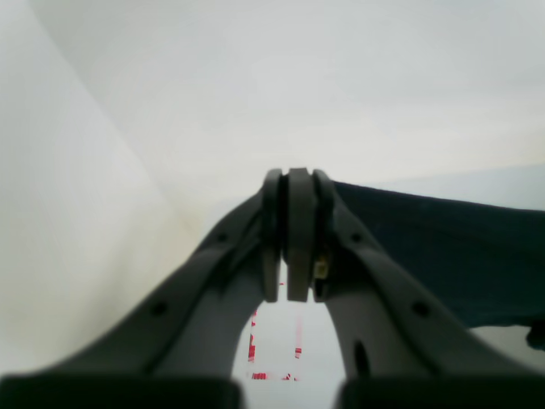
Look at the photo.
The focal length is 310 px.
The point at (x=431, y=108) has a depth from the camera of 54 cm.
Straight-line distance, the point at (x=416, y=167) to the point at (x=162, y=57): 53 cm.
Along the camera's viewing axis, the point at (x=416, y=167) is 62 cm out.
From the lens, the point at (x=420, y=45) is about 47 cm away.
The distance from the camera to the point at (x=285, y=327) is 50 cm.
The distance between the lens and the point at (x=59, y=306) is 56 cm.
